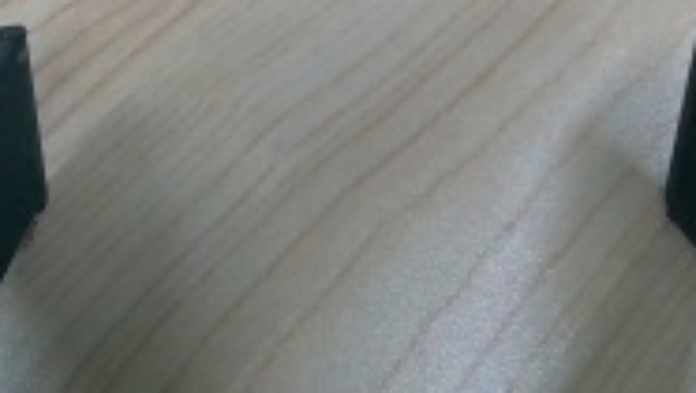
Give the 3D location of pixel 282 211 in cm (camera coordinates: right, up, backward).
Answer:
(-0.8, -0.2, -10.3)

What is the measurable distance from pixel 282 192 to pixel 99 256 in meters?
0.02

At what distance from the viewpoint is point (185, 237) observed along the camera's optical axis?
10.2cm

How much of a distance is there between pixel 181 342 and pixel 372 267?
25mm

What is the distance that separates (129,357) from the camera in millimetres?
97

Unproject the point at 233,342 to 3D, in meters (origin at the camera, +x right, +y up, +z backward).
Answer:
(-0.014, -0.017, -0.098)

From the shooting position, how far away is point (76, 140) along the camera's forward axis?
104 millimetres

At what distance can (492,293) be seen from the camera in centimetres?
10.2

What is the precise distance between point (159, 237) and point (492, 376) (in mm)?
43

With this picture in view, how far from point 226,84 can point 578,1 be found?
51 millimetres

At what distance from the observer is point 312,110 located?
108mm

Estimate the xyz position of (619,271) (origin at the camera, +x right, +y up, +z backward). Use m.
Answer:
(0.033, -0.009, -0.103)

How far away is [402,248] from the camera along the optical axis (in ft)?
0.34

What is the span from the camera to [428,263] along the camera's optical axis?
10.2 cm

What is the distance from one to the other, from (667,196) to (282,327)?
51mm

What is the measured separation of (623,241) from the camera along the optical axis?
0.10 metres

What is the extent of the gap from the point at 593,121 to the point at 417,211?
1.07 inches

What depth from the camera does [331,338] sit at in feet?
0.33
